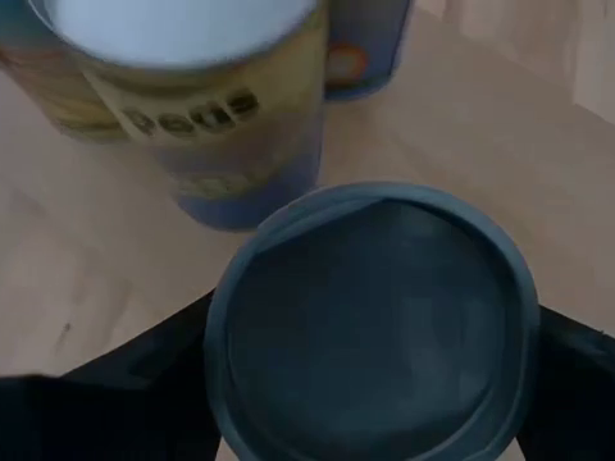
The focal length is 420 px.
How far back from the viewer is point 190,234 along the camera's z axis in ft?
0.544

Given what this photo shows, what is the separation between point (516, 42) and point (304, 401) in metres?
0.268

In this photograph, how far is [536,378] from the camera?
0.075m

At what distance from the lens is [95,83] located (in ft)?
0.304

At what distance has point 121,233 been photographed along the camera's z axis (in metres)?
0.166

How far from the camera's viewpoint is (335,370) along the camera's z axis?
0.079 m

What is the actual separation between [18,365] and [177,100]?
0.543 feet

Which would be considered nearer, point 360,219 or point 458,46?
point 360,219

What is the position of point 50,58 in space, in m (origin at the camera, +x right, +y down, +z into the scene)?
(-0.082, -0.055, 0.136)

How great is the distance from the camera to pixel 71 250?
0.207m

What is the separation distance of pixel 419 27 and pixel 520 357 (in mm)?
180

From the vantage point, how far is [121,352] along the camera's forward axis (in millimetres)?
69

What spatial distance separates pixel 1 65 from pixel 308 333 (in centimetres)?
14.7

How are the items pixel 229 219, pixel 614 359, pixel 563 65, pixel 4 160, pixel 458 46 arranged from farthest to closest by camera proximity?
pixel 563 65, pixel 458 46, pixel 4 160, pixel 229 219, pixel 614 359

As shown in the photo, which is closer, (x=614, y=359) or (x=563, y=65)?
(x=614, y=359)

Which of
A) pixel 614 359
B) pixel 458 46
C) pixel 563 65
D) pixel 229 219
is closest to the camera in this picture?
pixel 614 359

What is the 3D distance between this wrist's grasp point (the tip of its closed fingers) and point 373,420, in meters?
0.035

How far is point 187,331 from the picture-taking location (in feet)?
0.252

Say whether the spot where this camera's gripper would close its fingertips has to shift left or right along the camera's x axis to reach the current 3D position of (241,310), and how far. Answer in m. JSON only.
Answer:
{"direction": "left", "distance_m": 0.029}

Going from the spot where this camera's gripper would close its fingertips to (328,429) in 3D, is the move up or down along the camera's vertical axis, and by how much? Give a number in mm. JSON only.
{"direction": "down", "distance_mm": 18}

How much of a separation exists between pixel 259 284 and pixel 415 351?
32mm

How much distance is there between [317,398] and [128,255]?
112 mm

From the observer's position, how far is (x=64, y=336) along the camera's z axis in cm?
19.3

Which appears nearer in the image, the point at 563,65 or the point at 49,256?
the point at 49,256

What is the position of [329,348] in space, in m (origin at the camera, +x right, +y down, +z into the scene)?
(0.004, 0.023, 0.079)

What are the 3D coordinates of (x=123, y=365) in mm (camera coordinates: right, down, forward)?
(-28, 20, 64)

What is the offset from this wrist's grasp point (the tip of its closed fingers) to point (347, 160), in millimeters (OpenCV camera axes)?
(1, -50, 68)
